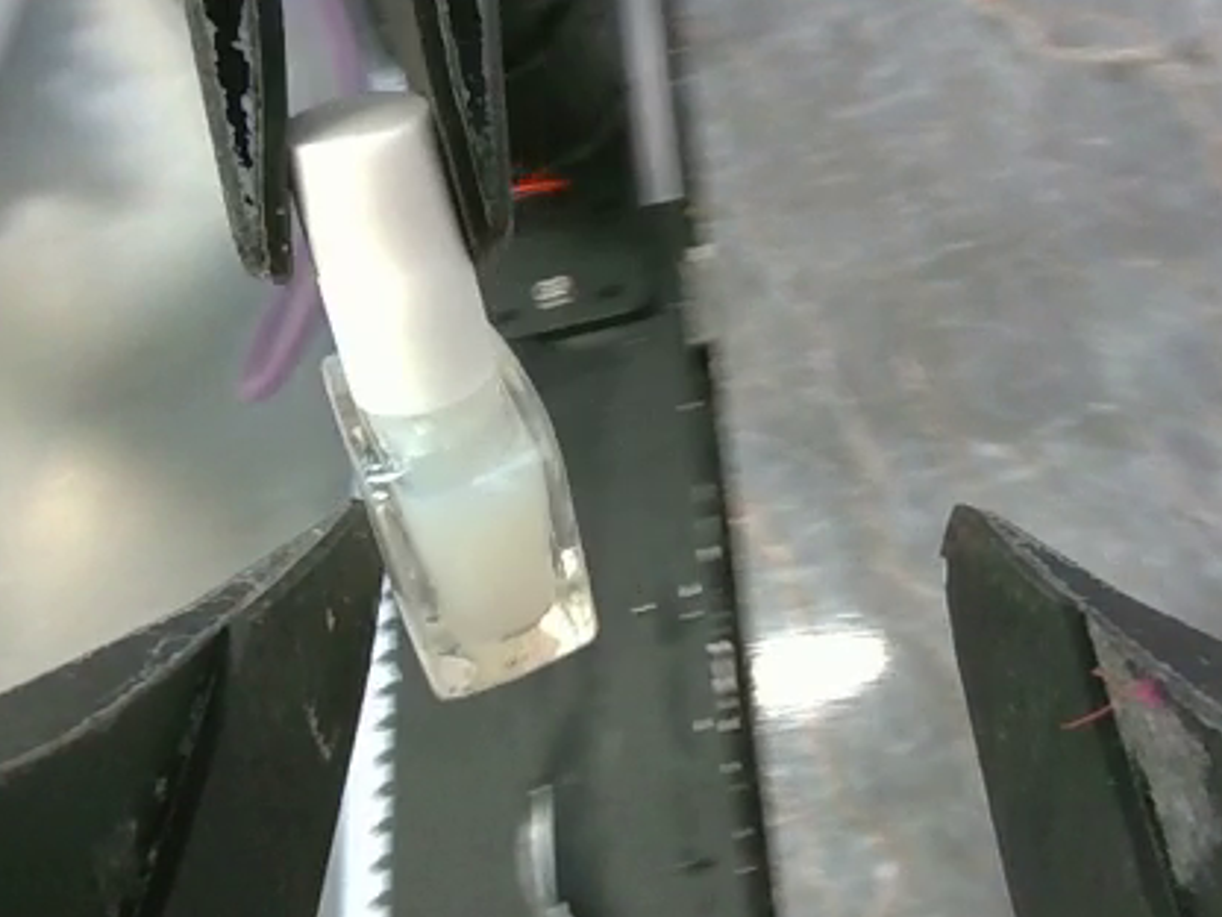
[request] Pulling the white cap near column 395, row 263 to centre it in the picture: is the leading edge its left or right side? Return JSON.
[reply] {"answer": "right"}
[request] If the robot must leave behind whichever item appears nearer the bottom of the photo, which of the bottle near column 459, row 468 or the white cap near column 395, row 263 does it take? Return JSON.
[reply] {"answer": "the white cap"}
